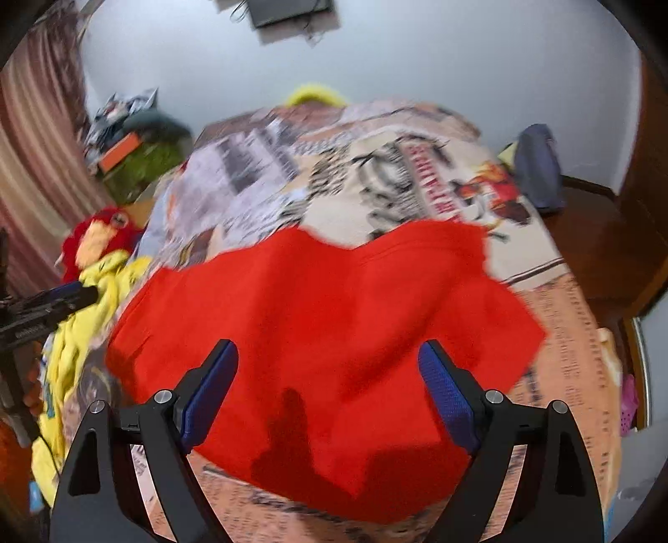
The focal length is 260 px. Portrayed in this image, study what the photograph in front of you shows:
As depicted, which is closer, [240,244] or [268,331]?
[268,331]

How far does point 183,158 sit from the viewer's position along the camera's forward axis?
4.732ft

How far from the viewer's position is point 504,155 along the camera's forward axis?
96.3cm

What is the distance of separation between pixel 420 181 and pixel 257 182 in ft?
1.04

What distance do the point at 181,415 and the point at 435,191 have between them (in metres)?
0.42

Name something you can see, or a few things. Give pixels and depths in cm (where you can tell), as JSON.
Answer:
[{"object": "printed bedspread", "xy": [376, 176], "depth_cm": 38.1}, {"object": "red garment", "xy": [334, 326]}]

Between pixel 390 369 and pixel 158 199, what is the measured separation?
0.66m

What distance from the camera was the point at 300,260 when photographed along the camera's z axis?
212mm

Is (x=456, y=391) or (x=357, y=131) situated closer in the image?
(x=456, y=391)

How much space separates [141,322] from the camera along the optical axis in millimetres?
284

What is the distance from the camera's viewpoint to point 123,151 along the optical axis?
963 mm

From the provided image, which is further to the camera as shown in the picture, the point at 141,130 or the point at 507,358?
the point at 141,130

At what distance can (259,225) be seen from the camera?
1.159ft

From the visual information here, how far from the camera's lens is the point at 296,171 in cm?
48.7

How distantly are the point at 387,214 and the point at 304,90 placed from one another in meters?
1.18

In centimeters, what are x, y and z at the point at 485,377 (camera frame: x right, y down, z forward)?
(11.6, 7.4, 14.8)

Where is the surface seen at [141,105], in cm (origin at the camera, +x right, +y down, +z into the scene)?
(-115.2, -107.0, 101.1)

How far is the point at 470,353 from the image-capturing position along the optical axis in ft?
0.53
